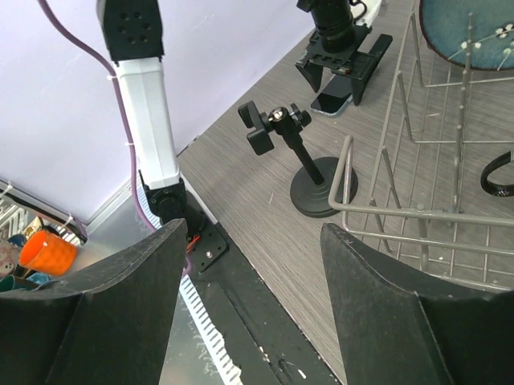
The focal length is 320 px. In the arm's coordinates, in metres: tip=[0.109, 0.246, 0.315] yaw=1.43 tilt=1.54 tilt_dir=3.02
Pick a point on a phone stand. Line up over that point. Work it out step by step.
Phone stand: pixel (311, 184)
Going straight down, the gripper lands at: (381, 348)
Offset right in the image ≈ -0.051 m
Offset up in the image ≈ 0.247 m
Image right, in the arm's axes = (cos(yaw), sin(yaw)) = (cos(1.43), sin(1.43)) = (0.140, 0.990)
Image up, in the arm's axes = (-sin(yaw), cos(yaw)) = (-0.990, 0.140)
Move = offset right × image right + offset up × image up = -0.051 × (0.140, 0.990) + 0.247 × (-0.990, 0.140) = (-0.252, -0.016) m
Goal = tip + move = (0.109, 0.246) + (-0.252, -0.016) = (-0.143, 0.230) m
Length of the move = √((-0.252)² + (-0.016)²) = 0.253 m
Already lined up (within 0.02 m)? 0.253 ≥ 0.02, so no
